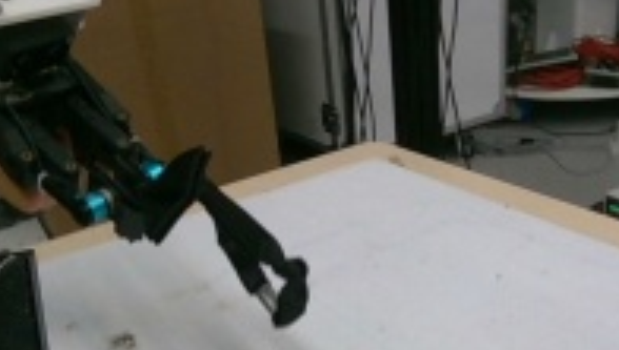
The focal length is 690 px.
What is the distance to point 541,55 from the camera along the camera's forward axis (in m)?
3.05

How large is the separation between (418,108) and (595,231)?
39.63 inches

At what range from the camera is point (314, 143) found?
2524mm

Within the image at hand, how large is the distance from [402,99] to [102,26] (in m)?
0.85

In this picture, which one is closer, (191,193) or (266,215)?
(191,193)

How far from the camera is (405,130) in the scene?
1573 mm

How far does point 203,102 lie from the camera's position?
206.7 cm

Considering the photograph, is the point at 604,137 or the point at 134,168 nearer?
the point at 134,168

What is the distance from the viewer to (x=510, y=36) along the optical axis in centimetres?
302.5

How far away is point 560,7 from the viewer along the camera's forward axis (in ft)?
9.89

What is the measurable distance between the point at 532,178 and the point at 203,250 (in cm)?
197.8

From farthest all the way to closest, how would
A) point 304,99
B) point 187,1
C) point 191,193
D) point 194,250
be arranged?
point 304,99, point 187,1, point 194,250, point 191,193

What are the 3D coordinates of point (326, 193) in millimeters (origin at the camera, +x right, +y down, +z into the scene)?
(16, 19, 668)

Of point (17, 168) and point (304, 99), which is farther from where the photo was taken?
point (304, 99)

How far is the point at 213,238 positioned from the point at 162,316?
12.6 cm

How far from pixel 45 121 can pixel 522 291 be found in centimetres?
32.0

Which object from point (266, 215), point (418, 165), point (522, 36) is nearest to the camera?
point (266, 215)

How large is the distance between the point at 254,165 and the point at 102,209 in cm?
185.3

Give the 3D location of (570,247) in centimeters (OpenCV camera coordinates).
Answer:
(19.3, 5.4, 50.9)

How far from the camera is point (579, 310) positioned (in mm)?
430

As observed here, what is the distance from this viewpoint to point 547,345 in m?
0.40

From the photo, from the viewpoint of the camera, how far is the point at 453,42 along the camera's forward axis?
8.089ft

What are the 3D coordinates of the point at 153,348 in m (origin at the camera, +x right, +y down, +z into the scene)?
(-0.103, 0.114, 0.441)
